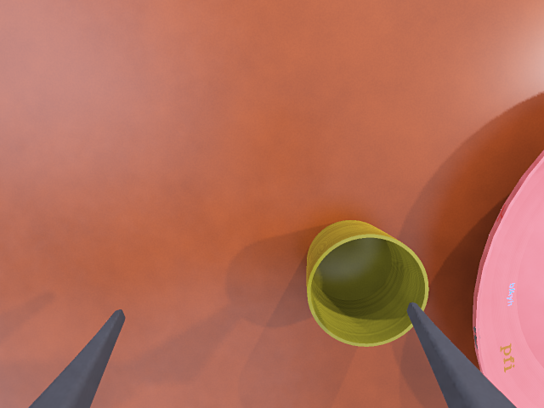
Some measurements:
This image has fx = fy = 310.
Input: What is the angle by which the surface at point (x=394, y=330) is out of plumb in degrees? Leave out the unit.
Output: 3
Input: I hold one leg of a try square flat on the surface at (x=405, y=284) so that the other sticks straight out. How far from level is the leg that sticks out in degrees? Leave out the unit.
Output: 4
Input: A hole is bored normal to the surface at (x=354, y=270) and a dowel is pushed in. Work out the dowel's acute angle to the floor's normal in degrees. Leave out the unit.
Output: 0
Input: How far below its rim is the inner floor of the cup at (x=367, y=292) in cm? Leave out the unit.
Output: 3.7
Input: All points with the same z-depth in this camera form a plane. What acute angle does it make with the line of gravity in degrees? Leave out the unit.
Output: 80
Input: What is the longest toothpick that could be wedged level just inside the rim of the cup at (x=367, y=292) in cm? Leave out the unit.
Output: 5.1
